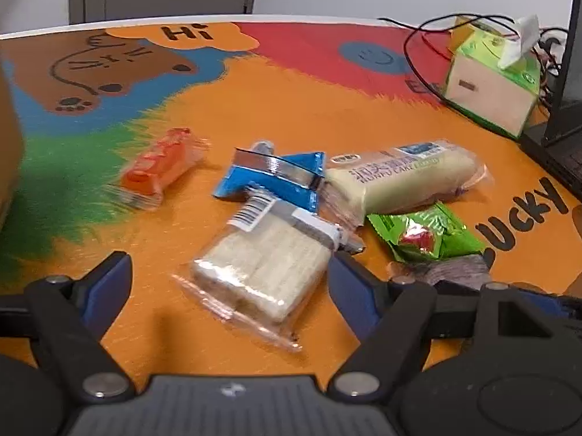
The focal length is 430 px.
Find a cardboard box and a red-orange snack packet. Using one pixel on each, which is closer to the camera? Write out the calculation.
Cardboard box: pixel (496, 96), depth ≈ 36.2 cm
Red-orange snack packet: pixel (144, 179), depth ≈ 23.5 cm
Compare the depths: 23.5 < 36.2
Closer to the camera: red-orange snack packet
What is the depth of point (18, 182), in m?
0.242
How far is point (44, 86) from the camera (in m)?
0.338
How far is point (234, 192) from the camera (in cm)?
25.2
